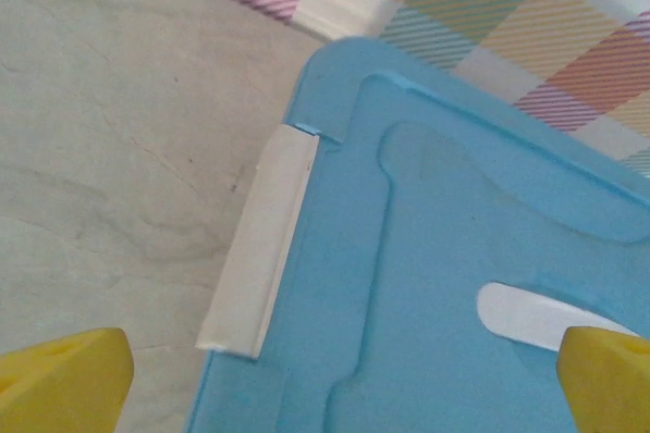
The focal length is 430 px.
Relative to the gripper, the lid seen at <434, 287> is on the right.
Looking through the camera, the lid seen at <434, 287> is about 18.7 cm away.
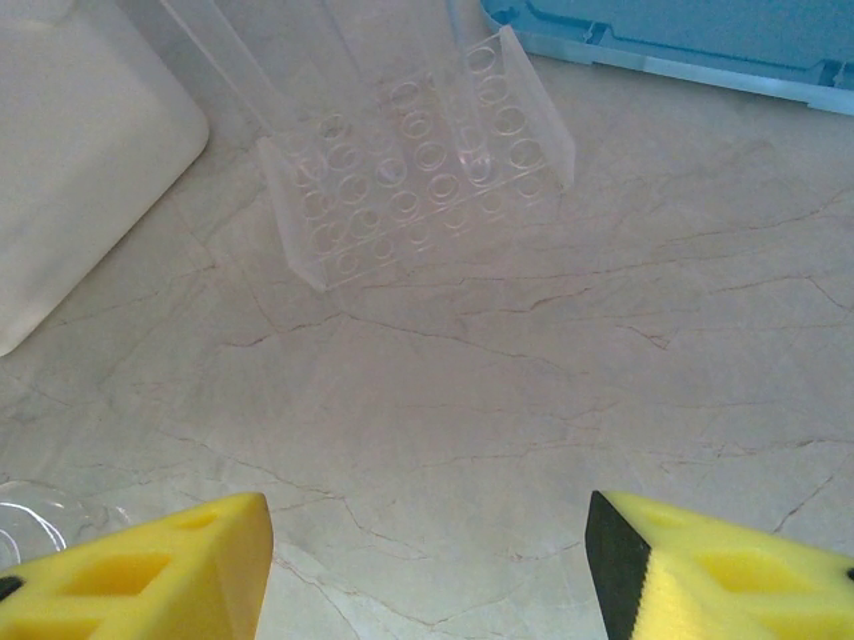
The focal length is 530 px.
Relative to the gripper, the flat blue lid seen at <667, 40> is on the right.
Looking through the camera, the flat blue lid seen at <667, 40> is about 25.4 cm away.
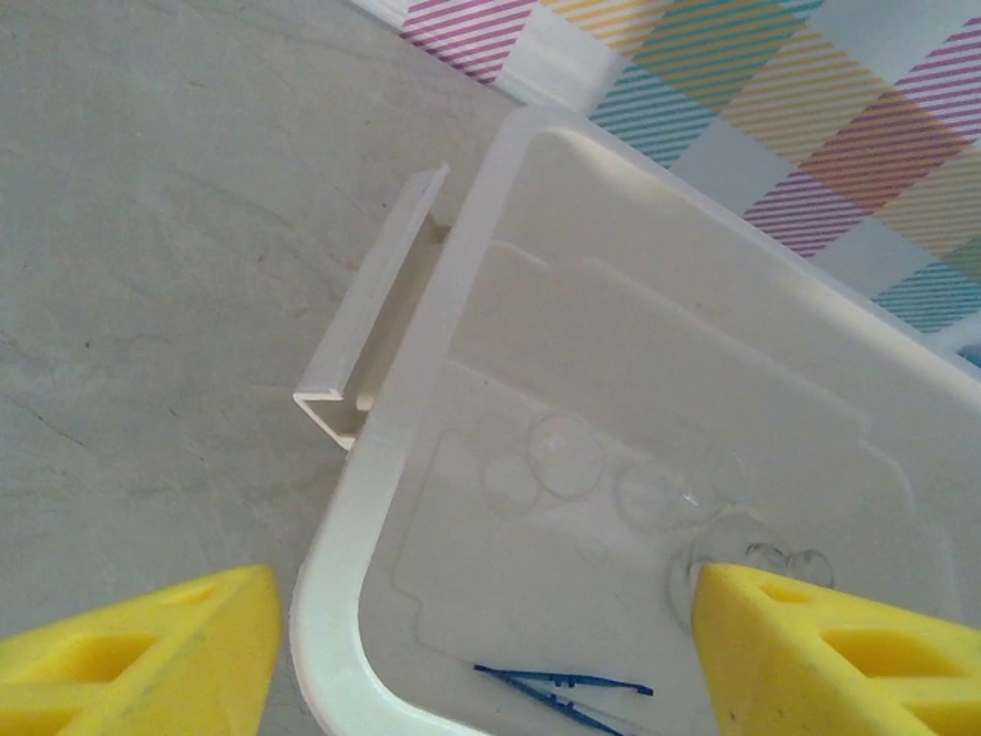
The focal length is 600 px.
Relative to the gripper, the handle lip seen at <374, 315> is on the left.
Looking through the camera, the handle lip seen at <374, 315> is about 16.8 cm away.
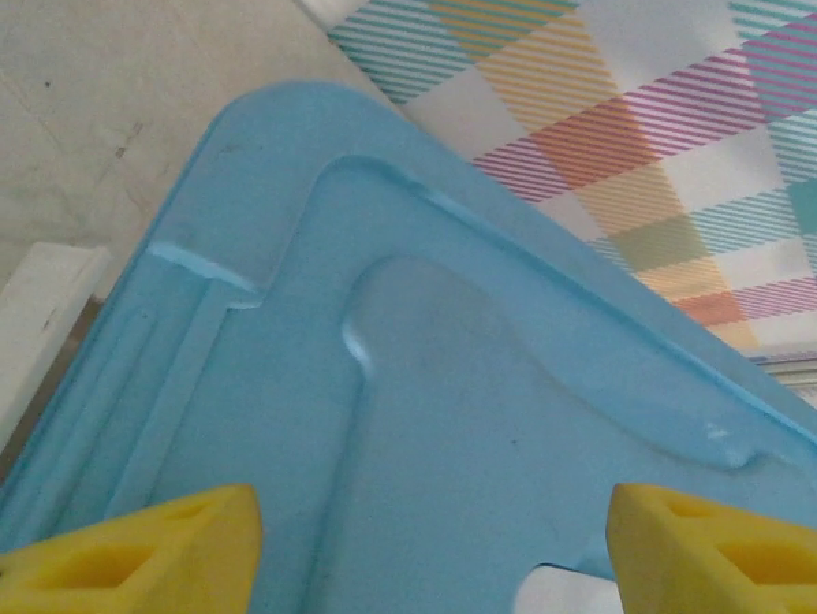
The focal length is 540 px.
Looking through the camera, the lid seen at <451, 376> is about 15.6 cm away.
